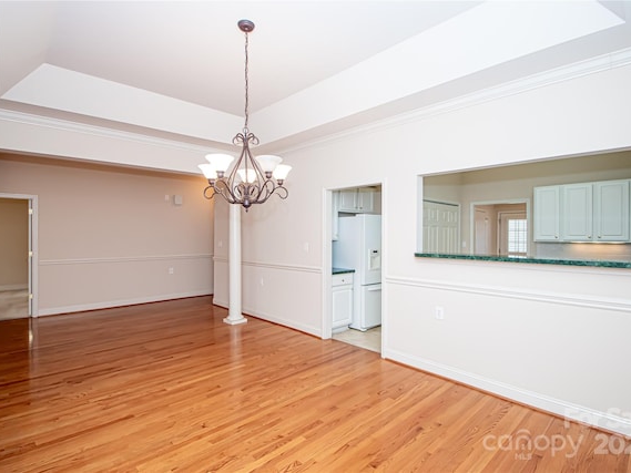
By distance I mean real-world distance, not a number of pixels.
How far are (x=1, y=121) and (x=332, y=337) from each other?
174 inches

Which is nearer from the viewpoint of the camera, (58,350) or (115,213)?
(58,350)

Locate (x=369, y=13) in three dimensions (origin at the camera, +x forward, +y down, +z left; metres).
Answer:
(2.59, -1.63, -0.40)

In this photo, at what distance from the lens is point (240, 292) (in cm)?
559

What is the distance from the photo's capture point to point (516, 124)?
9.38 feet

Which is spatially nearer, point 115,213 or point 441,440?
point 441,440

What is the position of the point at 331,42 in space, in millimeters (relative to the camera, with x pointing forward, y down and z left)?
(2990, -1637, -133)

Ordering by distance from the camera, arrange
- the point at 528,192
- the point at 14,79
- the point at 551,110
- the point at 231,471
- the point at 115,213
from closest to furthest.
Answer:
the point at 231,471
the point at 551,110
the point at 14,79
the point at 528,192
the point at 115,213

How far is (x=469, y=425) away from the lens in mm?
2542

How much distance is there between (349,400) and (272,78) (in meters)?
3.19

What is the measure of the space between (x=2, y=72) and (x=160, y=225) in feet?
14.4

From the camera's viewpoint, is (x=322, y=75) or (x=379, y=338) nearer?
(x=322, y=75)

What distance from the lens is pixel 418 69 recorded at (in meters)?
3.00

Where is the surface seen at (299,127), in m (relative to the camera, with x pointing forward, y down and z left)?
(4.21, -1.29, 0.18)

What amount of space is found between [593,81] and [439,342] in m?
2.46

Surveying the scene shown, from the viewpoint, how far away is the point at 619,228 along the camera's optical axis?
4321mm

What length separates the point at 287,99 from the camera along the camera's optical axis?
13.9 feet

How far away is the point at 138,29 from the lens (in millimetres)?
2827

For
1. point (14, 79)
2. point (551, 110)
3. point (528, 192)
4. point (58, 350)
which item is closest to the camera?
point (551, 110)

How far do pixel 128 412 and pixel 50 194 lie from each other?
4749 millimetres

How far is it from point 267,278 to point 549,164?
4.50 m

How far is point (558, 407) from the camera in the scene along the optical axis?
2.67 m

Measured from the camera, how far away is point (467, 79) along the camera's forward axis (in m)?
2.79
